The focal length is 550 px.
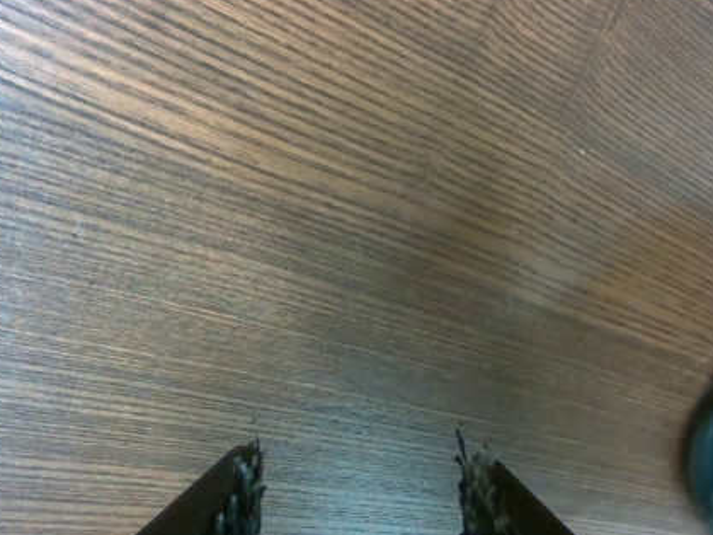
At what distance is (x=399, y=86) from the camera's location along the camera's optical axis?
146 mm

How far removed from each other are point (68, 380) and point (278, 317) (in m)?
0.06

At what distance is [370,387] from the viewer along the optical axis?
0.17 metres

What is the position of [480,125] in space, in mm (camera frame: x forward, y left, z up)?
(158, -35, 40)

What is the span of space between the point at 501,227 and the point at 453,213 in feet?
0.06

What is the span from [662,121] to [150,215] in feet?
0.53

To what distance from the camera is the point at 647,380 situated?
21.5 centimetres

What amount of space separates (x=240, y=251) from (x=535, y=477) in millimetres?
146

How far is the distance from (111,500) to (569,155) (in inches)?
6.63

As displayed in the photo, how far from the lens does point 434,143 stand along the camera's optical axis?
0.507ft

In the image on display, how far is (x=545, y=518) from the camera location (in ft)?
0.22

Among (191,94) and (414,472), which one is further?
(414,472)

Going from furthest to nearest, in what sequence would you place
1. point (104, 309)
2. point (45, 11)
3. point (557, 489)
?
1. point (557, 489)
2. point (104, 309)
3. point (45, 11)

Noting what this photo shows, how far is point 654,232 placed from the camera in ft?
0.63

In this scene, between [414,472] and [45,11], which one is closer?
[45,11]

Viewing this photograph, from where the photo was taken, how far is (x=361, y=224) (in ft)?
0.51

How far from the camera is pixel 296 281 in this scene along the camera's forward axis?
0.15 meters

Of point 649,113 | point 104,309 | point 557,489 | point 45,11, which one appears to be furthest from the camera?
point 557,489

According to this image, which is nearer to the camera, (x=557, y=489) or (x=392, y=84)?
(x=392, y=84)

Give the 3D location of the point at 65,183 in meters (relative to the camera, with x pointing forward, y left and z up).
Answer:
(0.127, 0.066, 0.019)

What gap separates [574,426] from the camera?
0.21 m

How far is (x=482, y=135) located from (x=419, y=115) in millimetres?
21

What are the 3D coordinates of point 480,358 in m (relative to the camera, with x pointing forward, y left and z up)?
(0.183, -0.041, -0.030)
